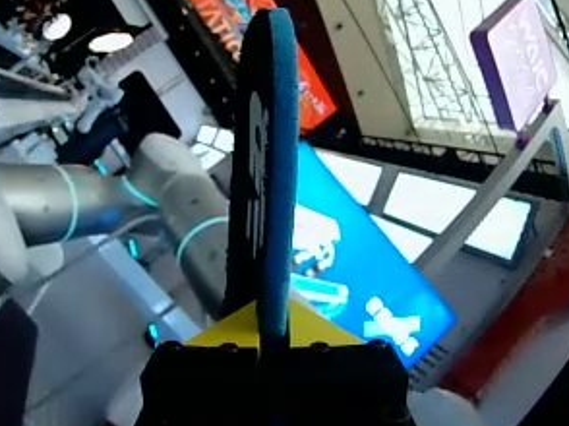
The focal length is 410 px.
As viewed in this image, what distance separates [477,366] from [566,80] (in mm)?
3077

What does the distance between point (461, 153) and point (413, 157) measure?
78.2 cm

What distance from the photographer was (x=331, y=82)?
6386 mm

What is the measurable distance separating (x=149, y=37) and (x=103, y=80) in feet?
13.135

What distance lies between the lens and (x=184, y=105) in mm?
6750

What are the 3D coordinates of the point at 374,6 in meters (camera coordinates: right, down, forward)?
(1.344, -2.978, 5.352)

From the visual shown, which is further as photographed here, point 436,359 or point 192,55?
point 192,55

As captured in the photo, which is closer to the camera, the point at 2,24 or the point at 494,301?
the point at 494,301

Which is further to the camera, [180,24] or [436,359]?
[180,24]

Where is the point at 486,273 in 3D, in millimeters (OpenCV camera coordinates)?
(1388, 466, 2585)

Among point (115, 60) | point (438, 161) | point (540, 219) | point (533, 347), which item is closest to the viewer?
point (533, 347)

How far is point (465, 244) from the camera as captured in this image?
288.9 centimetres

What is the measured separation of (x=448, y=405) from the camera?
0.497 metres

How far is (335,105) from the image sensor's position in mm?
6646

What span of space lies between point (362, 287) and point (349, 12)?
4.990 meters

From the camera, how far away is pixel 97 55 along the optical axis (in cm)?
576.4

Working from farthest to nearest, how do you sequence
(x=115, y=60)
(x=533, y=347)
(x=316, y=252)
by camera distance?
(x=115, y=60) → (x=533, y=347) → (x=316, y=252)

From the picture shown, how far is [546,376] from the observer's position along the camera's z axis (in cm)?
171.9

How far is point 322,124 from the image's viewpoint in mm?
6676

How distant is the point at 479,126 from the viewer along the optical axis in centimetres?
490.3

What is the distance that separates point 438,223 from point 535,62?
1583 millimetres

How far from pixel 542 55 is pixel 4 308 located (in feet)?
8.894

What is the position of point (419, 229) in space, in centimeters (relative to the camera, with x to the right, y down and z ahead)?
(111.3, 16.0, 329.1)
